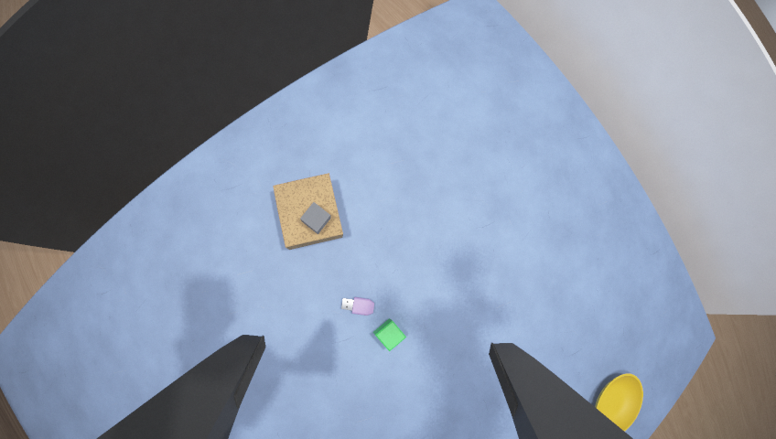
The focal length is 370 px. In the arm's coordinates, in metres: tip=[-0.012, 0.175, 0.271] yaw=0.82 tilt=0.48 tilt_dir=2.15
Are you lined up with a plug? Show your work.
Plug: at (359, 305)
Spot straight below the gripper: (347, 299)
Gap right in the image ≈ 0.013 m
Gap up in the image ≈ -0.006 m
Image right, in the arm's axes = (cos(yaw), sin(yaw)) = (cos(0.82), sin(0.82)) = (0.682, 0.731)
Image up, in the arm's axes = (-sin(yaw), cos(yaw)) = (-0.731, 0.682)
Move = gap right * image right + gap up * image up = 0.013 * (0.682, 0.731) + (-0.006) * (-0.731, 0.682) = (0.013, 0.005) m
Target = tip + move = (-0.012, 0.175) + (0.013, 0.005) = (0.001, 0.180) m
Length of the move = sqrt(0.013^2 + 0.005^2) = 0.014 m
Lined up (within 0.02 m)? 0.014 < 0.02, so yes
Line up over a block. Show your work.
Block: at (389, 335)
Spot straight below the gripper: (347, 299)
Gap right in the image ≈ 0.044 m
Gap up in the image ≈ -0.035 m
Image right, in the arm's axes = (cos(yaw), sin(yaw)) = (cos(0.82), sin(0.82)) = (0.682, 0.731)
Image up, in the arm's axes = (-sin(yaw), cos(yaw)) = (-0.731, 0.682)
Move = gap right * image right + gap up * image up = 0.044 * (0.682, 0.731) + (-0.035) * (-0.731, 0.682) = (0.056, 0.008) m
Target = tip + move = (-0.012, 0.175) + (0.056, 0.008) = (0.044, 0.183) m
Length of the move = sqrt(0.056^2 + 0.008^2) = 0.057 m
Lined up before moving (within 0.02 m)? 0.057 >= 0.02, so no
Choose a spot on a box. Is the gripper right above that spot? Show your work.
Box: at (298, 202)
Spot straight below the gripper: (347, 299)
Gap right in the image ≈ -0.055 m
Gap up in the image ≈ 0.097 m
Image right, in the arm's axes = (cos(yaw), sin(yaw)) = (cos(0.82), sin(0.82)) = (0.682, 0.731)
Image up, in the arm's axes = (-sin(yaw), cos(yaw)) = (-0.731, 0.682)
Move = gap right * image right + gap up * image up = -0.055 * (0.682, 0.731) + 0.097 * (-0.731, 0.682) = (-0.108, 0.026) m
Target = tip + move = (-0.012, 0.175) + (-0.108, 0.026) = (-0.120, 0.201) m
Length of the move = sqrt((-0.108)^2 + 0.026^2) = 0.111 m
Lined up (within 0.02 m)? 0.111 >= 0.02, so no
